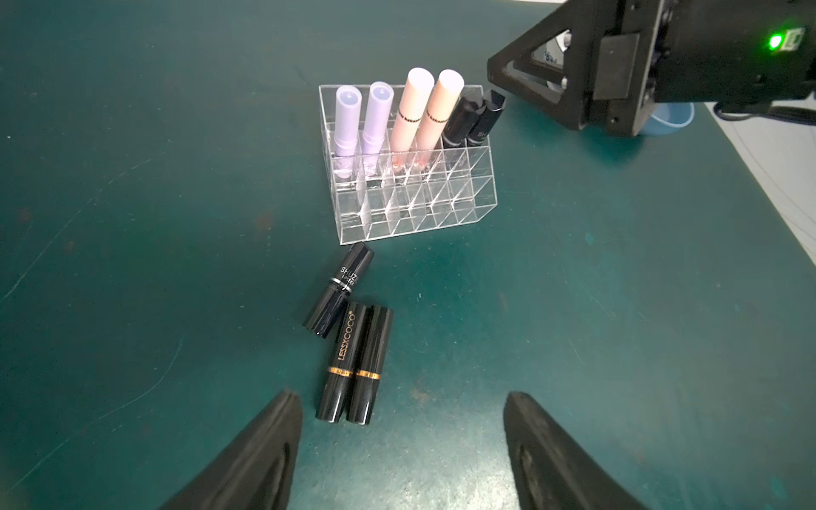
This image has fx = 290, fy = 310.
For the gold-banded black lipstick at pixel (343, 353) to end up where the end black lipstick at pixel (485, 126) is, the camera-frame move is 10.4 centimetres to the right, 15.6 centimetres up and 0.1 centimetres back.
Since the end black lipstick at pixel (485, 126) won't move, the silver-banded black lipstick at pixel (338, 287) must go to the right in the image to meet it.
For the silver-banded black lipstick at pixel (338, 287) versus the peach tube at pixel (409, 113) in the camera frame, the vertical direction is down.
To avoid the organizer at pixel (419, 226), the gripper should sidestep left.
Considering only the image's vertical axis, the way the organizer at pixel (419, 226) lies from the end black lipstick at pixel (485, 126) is down.
